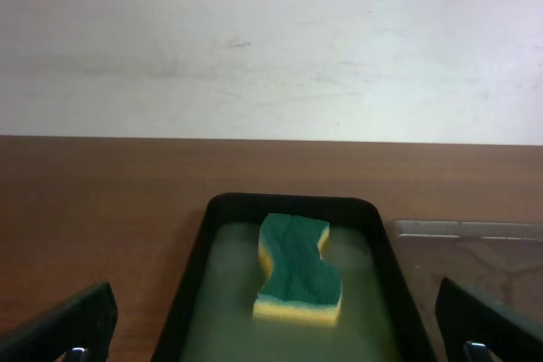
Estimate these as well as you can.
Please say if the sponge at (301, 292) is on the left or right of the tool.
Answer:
right
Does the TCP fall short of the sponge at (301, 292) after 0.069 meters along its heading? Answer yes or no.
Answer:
Yes.
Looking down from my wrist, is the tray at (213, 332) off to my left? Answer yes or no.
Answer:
Yes.
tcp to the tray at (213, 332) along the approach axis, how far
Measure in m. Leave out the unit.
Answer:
0.111
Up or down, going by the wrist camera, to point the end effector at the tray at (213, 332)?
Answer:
down
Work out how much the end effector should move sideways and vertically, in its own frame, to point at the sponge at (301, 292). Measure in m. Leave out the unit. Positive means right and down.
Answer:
(0.020, 0.132)
